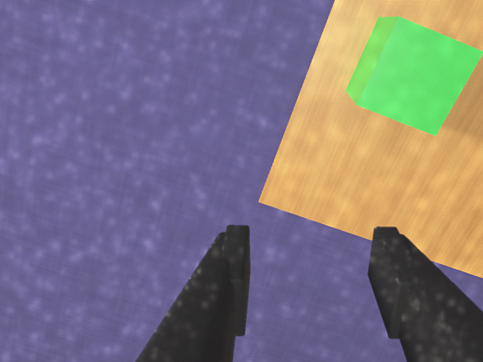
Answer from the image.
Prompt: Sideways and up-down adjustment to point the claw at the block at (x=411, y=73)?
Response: 0.049 m right and 0.033 m up should do it.

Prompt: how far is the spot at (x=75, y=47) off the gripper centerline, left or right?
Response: Roughly 0.119 m left.

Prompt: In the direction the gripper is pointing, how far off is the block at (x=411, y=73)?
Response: 0.085 m more.

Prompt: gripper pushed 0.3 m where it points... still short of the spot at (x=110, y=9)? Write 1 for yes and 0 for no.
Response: 0

